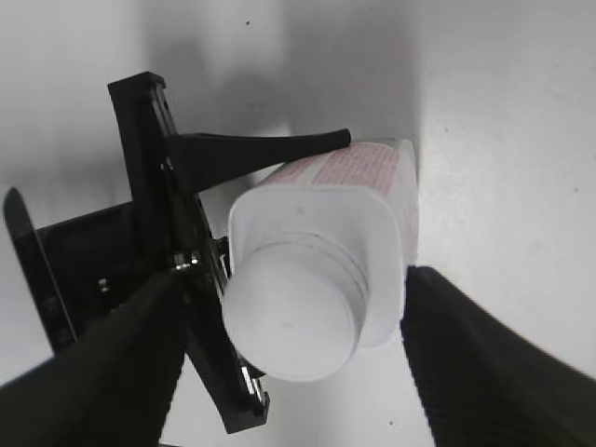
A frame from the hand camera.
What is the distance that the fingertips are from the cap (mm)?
8 mm.

